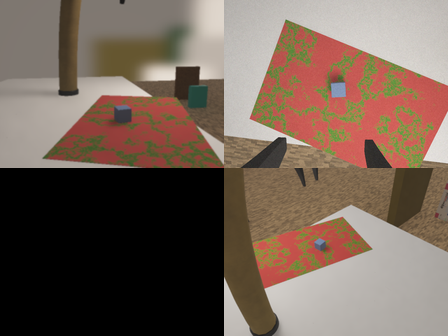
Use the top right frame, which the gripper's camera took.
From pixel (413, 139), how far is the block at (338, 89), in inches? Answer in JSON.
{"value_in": 10.0}

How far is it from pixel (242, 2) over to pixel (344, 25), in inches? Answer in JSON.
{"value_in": 11.8}

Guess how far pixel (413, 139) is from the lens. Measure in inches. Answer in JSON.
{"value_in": 16.2}

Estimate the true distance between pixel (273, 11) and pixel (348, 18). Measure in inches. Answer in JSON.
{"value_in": 8.3}

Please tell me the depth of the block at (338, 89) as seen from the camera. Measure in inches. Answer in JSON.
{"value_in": 14.9}

